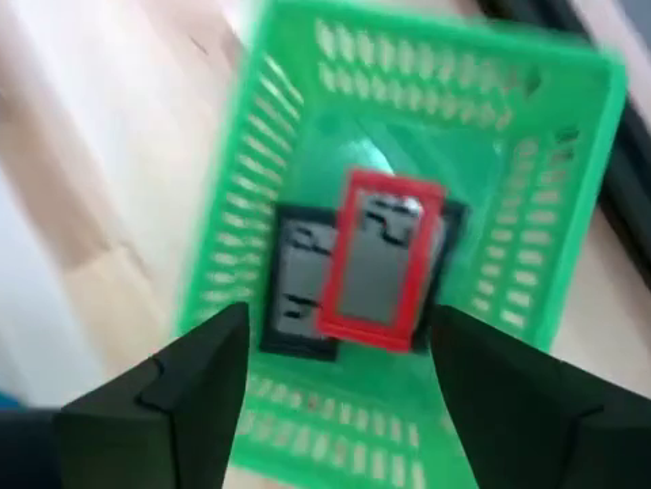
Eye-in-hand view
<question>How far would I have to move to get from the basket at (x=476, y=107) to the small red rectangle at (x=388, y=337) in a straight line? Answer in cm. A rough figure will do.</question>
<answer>~9 cm.</answer>
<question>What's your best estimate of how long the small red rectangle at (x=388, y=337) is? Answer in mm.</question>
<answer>~62 mm.</answer>
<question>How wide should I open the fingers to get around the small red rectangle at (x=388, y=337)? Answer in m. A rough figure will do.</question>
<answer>~0.04 m.</answer>
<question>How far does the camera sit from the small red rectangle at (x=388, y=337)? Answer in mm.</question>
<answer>~161 mm.</answer>
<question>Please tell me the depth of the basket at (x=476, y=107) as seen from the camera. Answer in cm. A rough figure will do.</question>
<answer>~17 cm.</answer>
